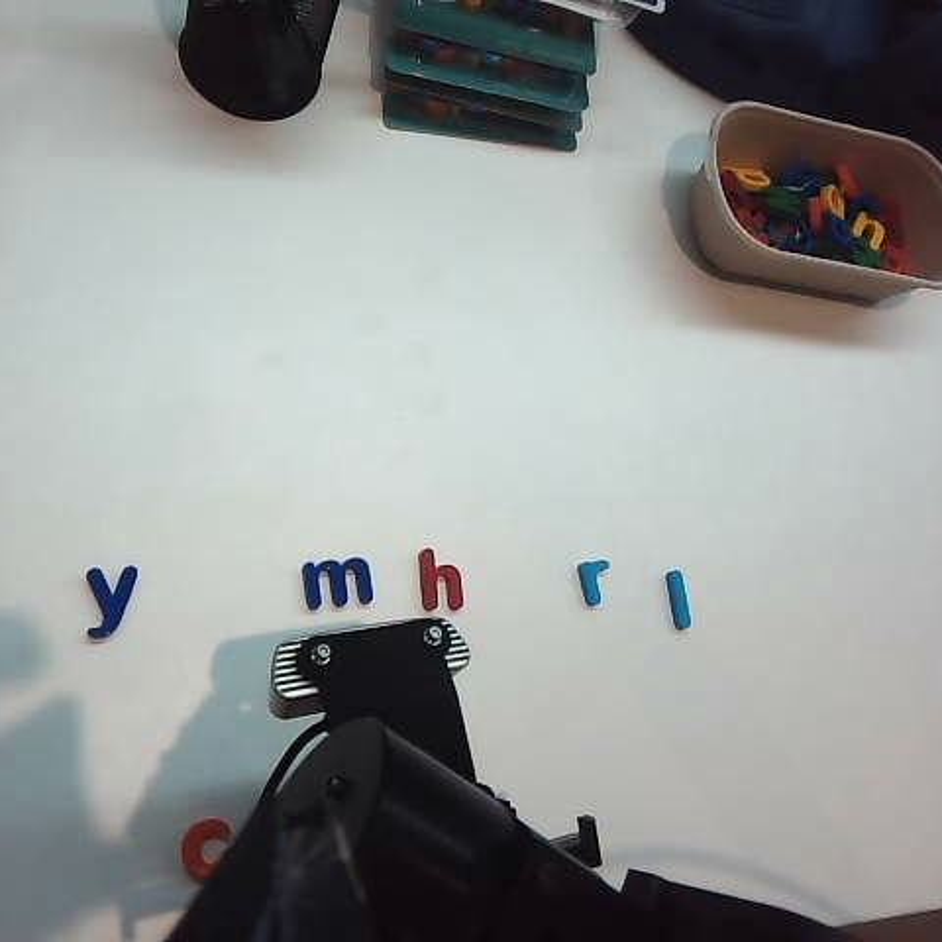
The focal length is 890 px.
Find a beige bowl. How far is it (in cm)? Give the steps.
Position in the image: (750, 136)
Endpoints: (813, 289), (853, 127)
Apparent span = sqrt((853 - 813)**2 + (289 - 127)**2) = 167 px
Actual span ~ 11.4 cm
Depth = focal length * actual span / apparent span = 890 * 11.4 / 167 = 60.8 cm
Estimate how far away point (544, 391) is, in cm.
51.4
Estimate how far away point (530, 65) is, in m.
0.548
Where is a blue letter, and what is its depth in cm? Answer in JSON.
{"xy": [110, 599], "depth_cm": 41.2}
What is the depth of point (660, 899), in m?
0.206
